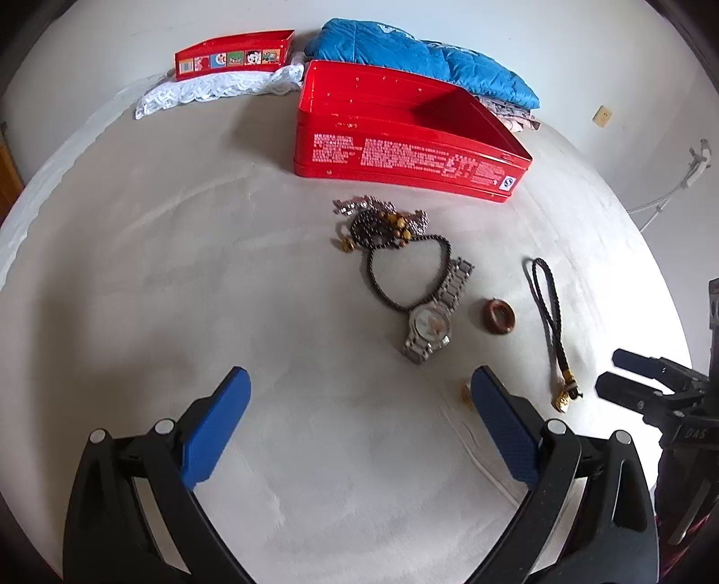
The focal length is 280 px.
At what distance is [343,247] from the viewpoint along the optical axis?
8.01 inches

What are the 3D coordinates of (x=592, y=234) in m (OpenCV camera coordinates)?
(0.371, -0.098, 0.318)

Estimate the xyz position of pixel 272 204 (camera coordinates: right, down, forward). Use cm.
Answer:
(-7.5, -7.7, 21.5)

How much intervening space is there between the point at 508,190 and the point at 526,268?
10.0 centimetres

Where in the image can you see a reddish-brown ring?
(498, 316)

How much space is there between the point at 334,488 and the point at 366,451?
28 millimetres

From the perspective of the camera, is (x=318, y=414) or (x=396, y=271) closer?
(x=318, y=414)

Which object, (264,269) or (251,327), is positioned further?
(264,269)

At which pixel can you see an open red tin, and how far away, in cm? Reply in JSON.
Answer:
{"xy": [404, 135], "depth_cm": 20.8}

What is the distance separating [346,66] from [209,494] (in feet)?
1.622

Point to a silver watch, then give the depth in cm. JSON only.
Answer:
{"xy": [433, 321], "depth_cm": 18.1}

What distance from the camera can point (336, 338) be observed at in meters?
0.168

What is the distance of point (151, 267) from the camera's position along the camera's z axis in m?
0.165

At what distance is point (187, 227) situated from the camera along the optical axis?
18.8 centimetres

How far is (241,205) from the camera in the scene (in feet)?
0.684

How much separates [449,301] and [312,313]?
3.80 inches

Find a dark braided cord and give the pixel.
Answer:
(546,306)

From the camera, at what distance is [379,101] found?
364mm

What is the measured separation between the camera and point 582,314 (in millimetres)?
223

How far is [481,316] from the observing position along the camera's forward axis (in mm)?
196

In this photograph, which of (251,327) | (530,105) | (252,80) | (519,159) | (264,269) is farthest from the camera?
(530,105)
